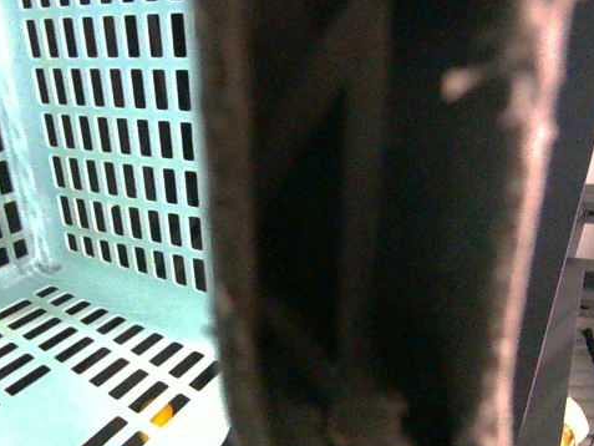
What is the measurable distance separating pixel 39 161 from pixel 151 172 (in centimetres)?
8.5

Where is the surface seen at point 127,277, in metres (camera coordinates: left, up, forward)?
(0.104, -0.033, 0.300)

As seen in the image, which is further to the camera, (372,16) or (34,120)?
(34,120)

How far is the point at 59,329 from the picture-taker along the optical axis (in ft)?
0.98

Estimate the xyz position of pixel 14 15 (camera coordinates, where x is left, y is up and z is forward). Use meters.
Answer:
(0.161, 0.119, 0.273)

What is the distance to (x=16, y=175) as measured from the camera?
300 millimetres

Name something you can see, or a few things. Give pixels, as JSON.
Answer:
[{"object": "basket handle", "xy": [367, 232]}]

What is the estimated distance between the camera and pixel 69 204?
0.31 m

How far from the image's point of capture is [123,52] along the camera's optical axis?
0.851ft

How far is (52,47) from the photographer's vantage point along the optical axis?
0.28 meters

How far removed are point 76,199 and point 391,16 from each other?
0.915 feet

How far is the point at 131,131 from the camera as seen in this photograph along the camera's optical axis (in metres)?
0.27

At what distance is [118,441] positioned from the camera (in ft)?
0.71

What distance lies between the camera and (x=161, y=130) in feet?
0.87

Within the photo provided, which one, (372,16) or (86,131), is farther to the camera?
(86,131)

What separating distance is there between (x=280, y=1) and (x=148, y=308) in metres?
0.25

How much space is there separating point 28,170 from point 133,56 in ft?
0.36
